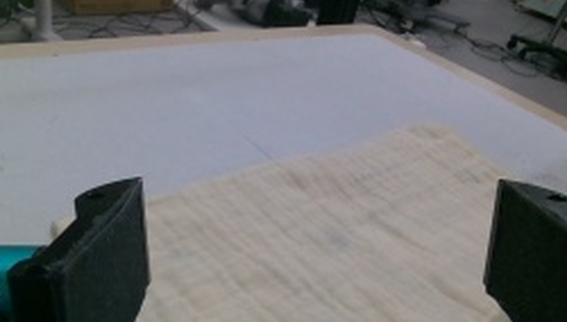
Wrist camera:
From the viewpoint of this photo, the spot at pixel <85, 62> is 0.379 metres away.
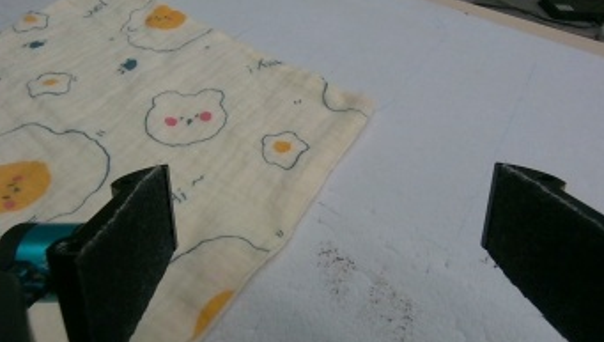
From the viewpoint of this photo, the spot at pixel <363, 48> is 0.302 metres away.
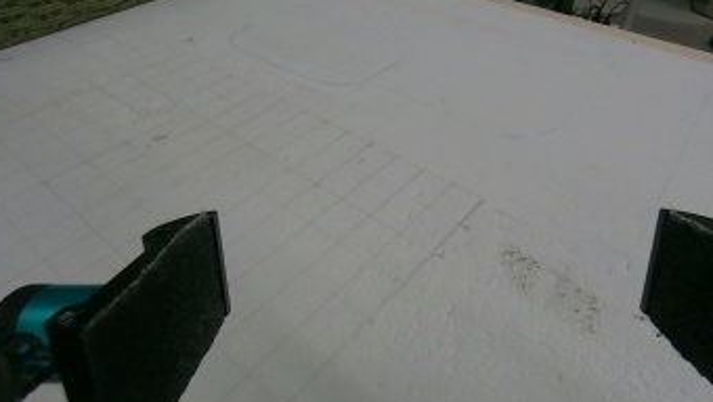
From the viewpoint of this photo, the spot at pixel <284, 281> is 0.206 metres away.
